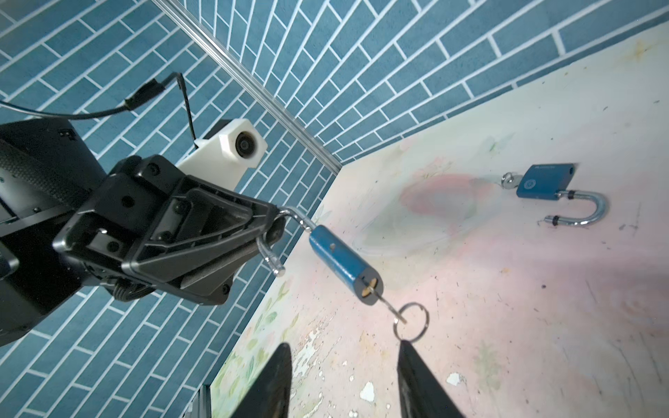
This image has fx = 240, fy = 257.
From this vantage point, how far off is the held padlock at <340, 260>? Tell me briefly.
Approximately 10.9 centimeters.
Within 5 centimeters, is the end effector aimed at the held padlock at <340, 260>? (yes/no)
yes
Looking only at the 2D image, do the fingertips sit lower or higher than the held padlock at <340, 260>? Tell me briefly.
In the 2D image, the fingertips appear lower than the held padlock at <340, 260>.
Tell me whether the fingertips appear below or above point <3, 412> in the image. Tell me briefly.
In the image, the fingertips are above point <3, 412>.
